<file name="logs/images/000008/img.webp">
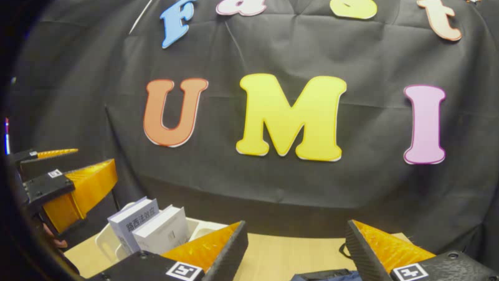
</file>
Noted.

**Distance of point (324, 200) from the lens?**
0.613 meters.

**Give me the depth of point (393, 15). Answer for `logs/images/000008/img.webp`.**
0.460 meters.

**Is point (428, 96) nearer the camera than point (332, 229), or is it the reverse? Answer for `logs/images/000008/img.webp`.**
Point (428, 96).

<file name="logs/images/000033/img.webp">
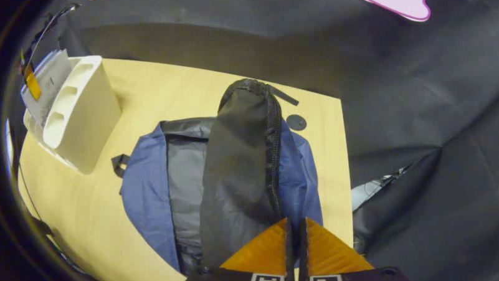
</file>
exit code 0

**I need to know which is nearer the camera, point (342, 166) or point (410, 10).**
Point (410, 10).

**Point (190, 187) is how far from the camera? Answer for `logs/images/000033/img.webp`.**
0.382 meters.

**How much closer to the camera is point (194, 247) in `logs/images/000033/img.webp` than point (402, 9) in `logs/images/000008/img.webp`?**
0.123 meters.

